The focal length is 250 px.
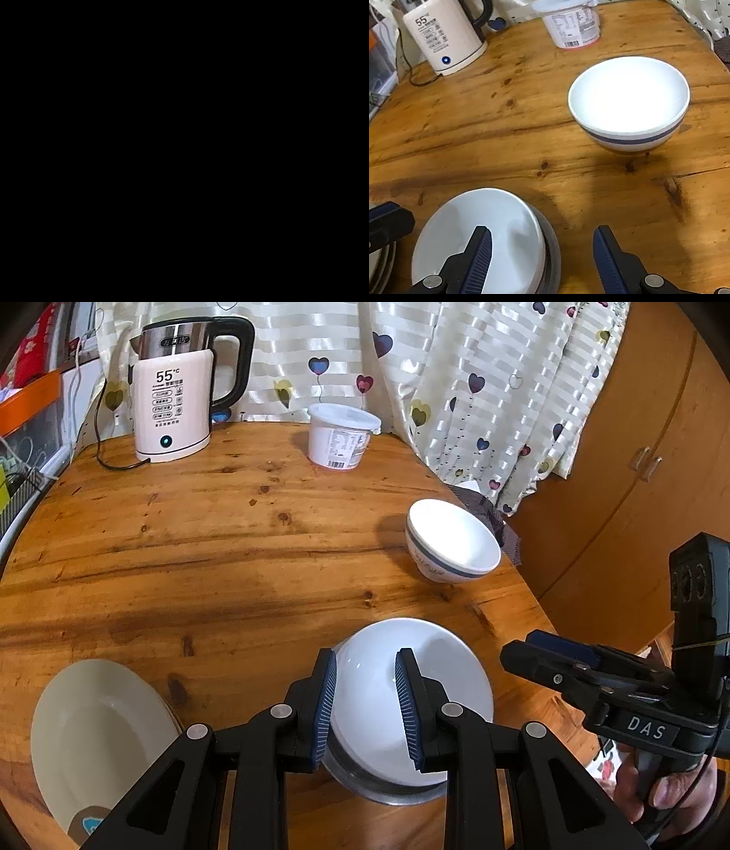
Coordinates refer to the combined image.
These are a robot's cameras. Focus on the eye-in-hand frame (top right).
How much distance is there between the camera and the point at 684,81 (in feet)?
0.66

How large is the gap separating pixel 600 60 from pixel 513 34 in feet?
0.96

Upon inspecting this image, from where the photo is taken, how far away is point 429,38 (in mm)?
463

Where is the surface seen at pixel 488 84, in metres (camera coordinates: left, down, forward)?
(0.106, -0.112, 0.430)

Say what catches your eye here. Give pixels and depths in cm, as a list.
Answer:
- striped bowl (629,102): 25.3 cm

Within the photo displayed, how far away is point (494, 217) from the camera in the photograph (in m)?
0.18

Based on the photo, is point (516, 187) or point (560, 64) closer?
point (516, 187)

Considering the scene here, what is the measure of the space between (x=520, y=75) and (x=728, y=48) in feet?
1.87

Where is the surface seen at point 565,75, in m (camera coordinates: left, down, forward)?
(-0.024, -0.108, 0.371)

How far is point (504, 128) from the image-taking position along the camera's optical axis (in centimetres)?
33.3

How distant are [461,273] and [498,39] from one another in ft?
1.93

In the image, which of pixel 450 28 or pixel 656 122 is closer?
pixel 656 122

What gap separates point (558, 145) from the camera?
0.928 feet

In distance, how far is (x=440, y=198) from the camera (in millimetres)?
288

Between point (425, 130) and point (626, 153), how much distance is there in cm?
33.6

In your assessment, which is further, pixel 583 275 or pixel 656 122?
pixel 656 122

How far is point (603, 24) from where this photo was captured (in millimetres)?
460

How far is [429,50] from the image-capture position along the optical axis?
488 mm
